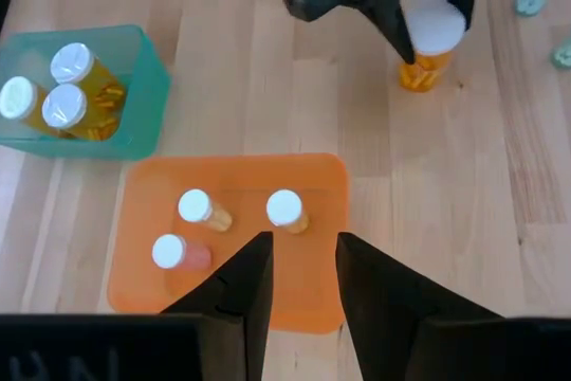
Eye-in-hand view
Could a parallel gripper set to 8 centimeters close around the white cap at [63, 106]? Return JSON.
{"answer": true}
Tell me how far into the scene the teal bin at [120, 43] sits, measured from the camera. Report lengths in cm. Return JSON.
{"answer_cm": 36.5}
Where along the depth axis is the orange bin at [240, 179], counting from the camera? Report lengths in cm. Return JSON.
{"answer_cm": 31.6}
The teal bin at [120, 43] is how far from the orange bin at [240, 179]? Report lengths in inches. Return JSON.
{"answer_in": 8.1}
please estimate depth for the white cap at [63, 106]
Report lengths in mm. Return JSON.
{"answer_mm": 333}
